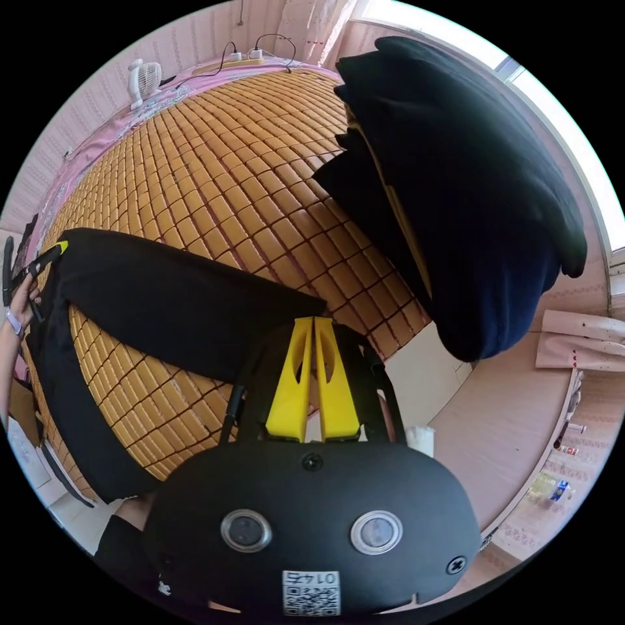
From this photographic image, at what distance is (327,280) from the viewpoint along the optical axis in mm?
174

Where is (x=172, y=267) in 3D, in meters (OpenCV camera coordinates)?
(-0.149, -0.054, 0.155)

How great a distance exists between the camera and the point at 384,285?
18.0cm

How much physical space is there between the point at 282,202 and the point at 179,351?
189 millimetres

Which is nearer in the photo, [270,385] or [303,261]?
[270,385]

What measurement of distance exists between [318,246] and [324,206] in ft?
0.169

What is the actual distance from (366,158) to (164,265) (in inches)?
8.62

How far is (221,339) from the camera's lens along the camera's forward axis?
159 millimetres

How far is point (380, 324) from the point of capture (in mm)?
177

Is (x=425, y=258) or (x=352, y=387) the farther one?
(x=425, y=258)

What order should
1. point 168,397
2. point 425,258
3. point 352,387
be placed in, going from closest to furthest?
point 352,387
point 425,258
point 168,397

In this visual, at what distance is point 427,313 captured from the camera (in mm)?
185

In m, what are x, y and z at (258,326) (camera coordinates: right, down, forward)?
(-0.051, 0.008, 0.164)

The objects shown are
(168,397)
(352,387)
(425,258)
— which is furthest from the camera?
(168,397)

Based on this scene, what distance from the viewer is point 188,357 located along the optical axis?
15.4 cm

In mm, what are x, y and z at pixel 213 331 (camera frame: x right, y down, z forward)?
(-95, 12, 159)

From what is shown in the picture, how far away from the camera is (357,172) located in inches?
4.70

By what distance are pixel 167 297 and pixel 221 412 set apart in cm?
13.1

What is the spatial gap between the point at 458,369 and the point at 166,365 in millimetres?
1170

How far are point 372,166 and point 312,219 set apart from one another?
0.274 ft

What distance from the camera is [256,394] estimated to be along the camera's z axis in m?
0.068

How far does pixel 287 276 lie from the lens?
170 mm
